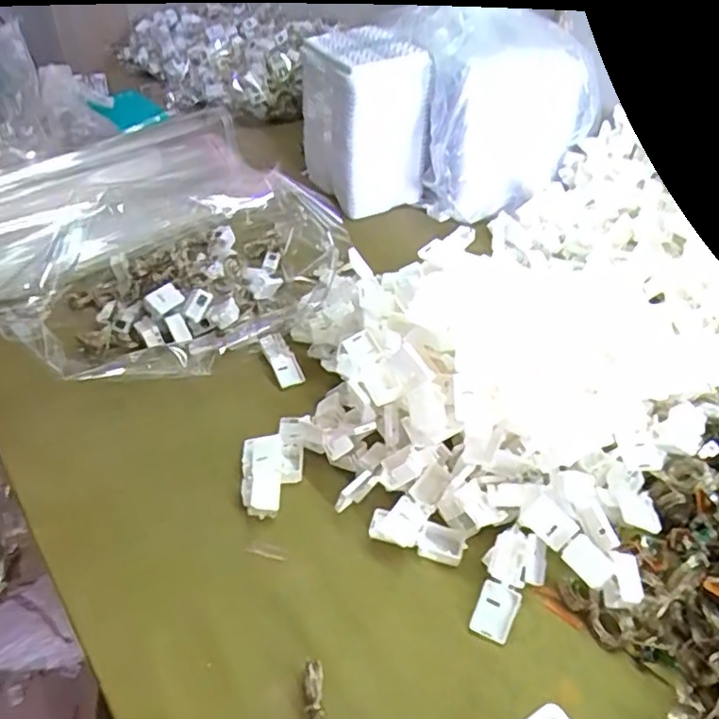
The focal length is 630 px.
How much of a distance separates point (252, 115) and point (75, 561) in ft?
2.26

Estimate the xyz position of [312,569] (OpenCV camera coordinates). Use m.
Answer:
(-0.027, 0.123, 0.368)

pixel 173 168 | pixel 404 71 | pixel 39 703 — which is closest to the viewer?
pixel 404 71

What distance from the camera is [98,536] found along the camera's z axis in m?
0.38

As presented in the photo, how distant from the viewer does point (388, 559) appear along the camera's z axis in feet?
1.21

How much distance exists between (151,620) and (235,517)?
7.3 cm

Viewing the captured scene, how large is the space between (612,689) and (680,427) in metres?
0.16

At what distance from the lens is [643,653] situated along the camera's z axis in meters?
0.32

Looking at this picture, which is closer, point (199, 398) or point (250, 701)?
point (250, 701)

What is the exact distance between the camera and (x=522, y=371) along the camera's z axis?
395 mm

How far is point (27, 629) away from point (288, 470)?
2.657 ft

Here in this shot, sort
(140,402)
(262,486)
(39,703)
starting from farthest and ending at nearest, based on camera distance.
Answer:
(39,703) → (140,402) → (262,486)

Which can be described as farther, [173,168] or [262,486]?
[173,168]

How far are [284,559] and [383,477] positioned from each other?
2.98 inches

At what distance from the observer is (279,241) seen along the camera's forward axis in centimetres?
63.7

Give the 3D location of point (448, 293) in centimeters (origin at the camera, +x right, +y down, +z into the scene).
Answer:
(5.6, -4.1, 39.5)

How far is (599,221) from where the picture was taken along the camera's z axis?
0.61 m

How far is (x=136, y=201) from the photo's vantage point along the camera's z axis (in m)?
0.75

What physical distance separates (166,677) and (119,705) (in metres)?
0.02

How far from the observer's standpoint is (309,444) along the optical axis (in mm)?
424

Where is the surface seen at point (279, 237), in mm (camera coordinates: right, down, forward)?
(-81, -124, 639)

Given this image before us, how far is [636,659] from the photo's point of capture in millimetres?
324

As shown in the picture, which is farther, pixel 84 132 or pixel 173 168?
pixel 84 132
